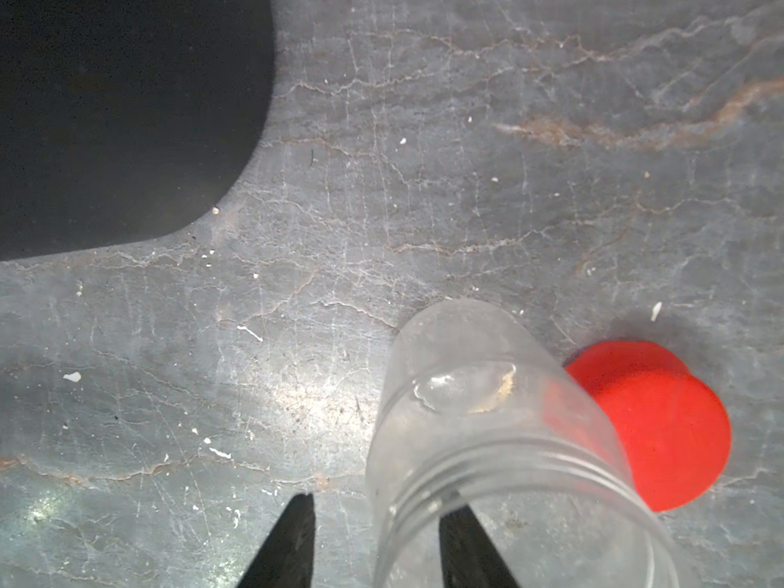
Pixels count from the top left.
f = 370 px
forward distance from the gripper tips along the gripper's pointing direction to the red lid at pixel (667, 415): 6 centimeters.
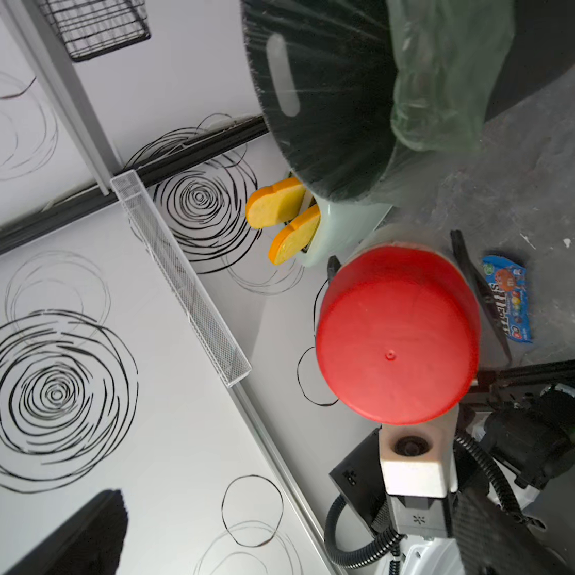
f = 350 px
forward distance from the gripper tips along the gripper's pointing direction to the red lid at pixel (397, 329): 5 centimeters.
